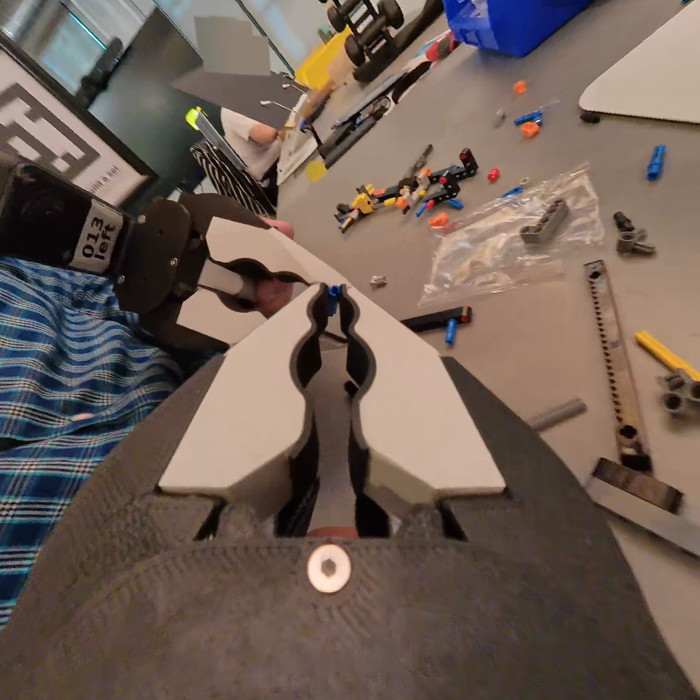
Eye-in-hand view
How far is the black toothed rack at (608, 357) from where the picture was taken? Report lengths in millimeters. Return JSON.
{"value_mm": 153}
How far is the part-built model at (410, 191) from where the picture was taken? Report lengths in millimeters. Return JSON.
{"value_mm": 363}
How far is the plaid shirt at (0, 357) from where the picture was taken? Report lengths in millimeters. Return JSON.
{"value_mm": 206}
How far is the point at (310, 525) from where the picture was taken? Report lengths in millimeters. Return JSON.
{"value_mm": 215}
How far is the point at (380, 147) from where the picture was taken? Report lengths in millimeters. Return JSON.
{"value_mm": 546}
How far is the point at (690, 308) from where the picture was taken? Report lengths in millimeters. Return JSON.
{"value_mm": 151}
